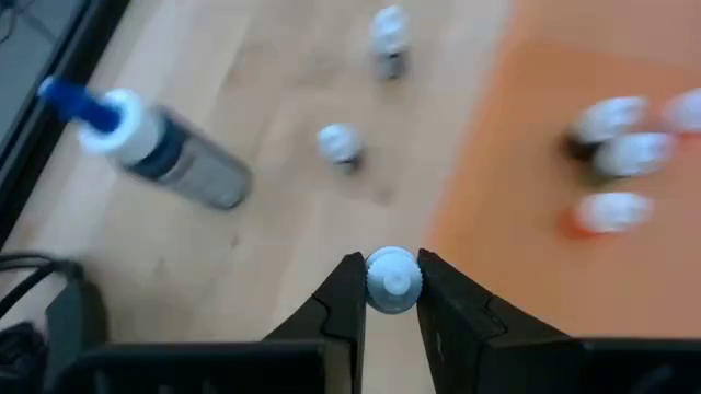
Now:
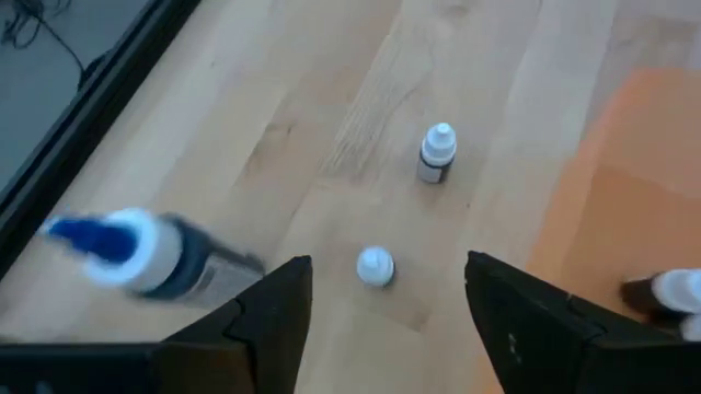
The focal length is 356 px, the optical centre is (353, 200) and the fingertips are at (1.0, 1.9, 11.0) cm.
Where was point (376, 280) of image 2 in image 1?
[340, 156]
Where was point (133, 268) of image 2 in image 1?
[117, 139]
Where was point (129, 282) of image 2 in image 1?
[115, 151]
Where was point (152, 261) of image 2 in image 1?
[133, 135]
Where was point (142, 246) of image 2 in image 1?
[126, 122]
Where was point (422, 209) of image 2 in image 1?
[384, 100]
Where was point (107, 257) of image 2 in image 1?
[98, 127]
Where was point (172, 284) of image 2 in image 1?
[154, 162]
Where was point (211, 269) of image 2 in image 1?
[191, 154]
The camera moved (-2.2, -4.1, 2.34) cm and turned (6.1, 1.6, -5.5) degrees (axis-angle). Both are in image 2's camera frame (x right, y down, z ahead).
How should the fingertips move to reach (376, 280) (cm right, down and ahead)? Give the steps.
Match in image 1: (340, 156)
Lens distortion: small
Without the rotation = (340, 156) rotated by (-6.1, -1.6, 5.5) degrees = (333, 193)
Shift in y = 193 - 280 = -87 px
Pixels from centre = 193 - 200 = -7 px
Depth = (focal length * move down - pixels from centre * move ahead) / shift = (356 * (-4.1) - (-7) * 2.34) / (-87) = (-1459.6 - (-16.38)) / (-87) = -1443.22 / (-87) = 16.6 cm
Right of the camera = (x - centre x) * depth / focal length = (376 - 353) * 16.6 / 356 = 1.1 cm
Down from the camera = (y - centre y) * depth / focal length = (280 - 200) * 16.6 / 356 = 3.7 cm
From the fingertips = (right, down, depth) - fingertips = (1.1, 3.7, 16.6) - (1.0, 1.9, 11.0) = (0.1, 1.8, 5.6) cm
Would closing now pinch that exact spot? no
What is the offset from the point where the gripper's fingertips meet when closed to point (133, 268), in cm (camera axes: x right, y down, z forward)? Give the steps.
Match in image 1: (117, 139)
Lens distortion: small
Without the rotation = (117, 139) rotated by (-6.1, -1.6, 5.5) degrees = (112, 154)
Shift in y = 154 - 268 = -114 px
Pixels from centre = 154 - 200 = -46 px
Depth = (focal length * move down - pixels from centre * move ahead) / shift = (356 * (-4.1) - (-46) * 2.34) / (-114) = (-1459.6 - (-107.64)) / (-114) = -1351.96 / (-114) = 11.9 cm
Right of the camera = (x - centre x) * depth / focal length = (133 - 353) * 11.9 / 356 = -7.4 cm
Down from the camera = (y - centre y) * depth / focal length = (268 - 200) * 11.9 / 356 = 2.3 cm
From the fingertips = (right, down, depth) - fingertips = (-7.4, 2.3, 11.9) - (1.0, 1.9, 11.0) = (-8.4, 0.4, 0.9) cm
Would closing now pinch that exact spot? no
